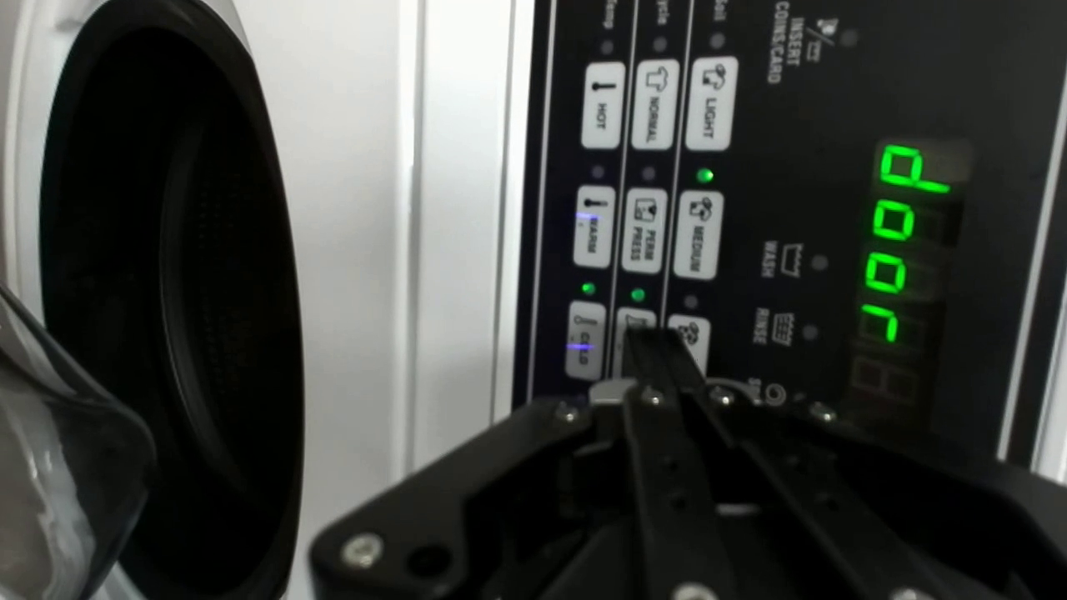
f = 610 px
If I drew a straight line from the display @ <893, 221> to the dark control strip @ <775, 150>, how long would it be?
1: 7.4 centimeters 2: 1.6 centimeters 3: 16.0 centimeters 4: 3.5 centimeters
4
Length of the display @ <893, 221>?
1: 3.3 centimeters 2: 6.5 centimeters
2
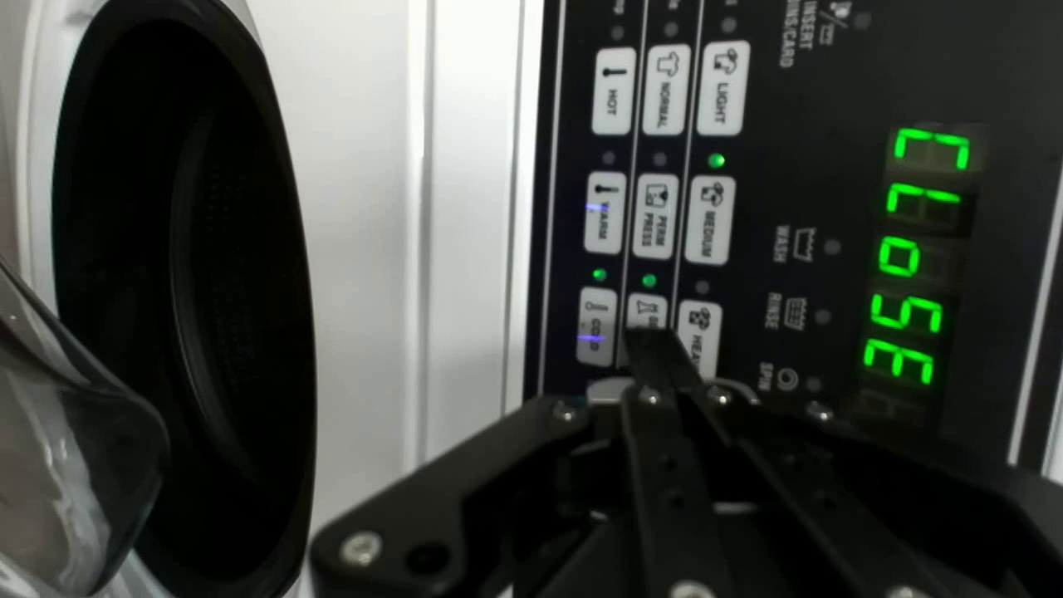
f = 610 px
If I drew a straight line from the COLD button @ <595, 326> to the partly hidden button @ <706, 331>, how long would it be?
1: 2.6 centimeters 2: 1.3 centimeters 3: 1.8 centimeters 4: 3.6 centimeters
4
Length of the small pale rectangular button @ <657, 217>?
2.6 centimeters
